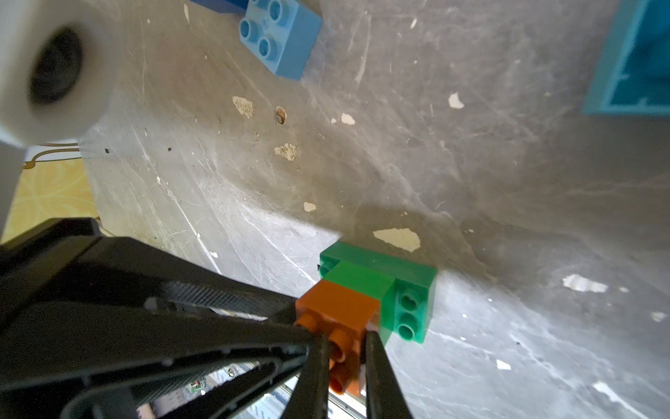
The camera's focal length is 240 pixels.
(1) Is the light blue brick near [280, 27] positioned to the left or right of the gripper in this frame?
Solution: left
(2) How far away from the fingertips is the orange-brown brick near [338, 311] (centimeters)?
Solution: ~1.3 centimeters
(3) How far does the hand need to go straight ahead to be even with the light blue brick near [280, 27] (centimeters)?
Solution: ~6.7 centimeters
